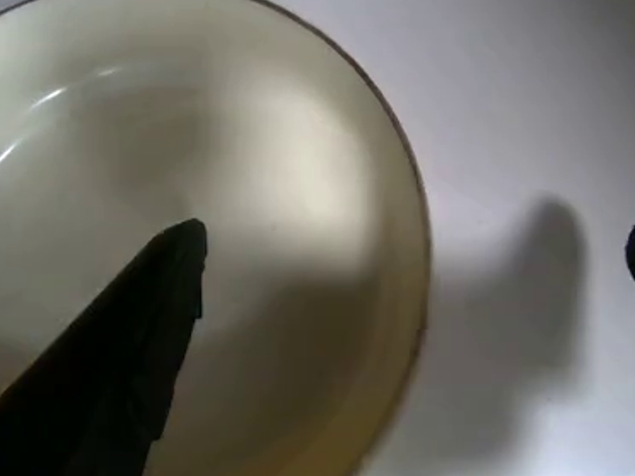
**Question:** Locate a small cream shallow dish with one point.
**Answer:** (127, 238)

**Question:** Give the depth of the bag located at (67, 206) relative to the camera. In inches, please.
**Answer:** I don't see any bag in this image.

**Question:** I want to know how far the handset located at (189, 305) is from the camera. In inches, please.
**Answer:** No handset in view, so I can't say.

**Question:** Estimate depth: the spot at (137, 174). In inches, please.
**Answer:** Around 7 inches.

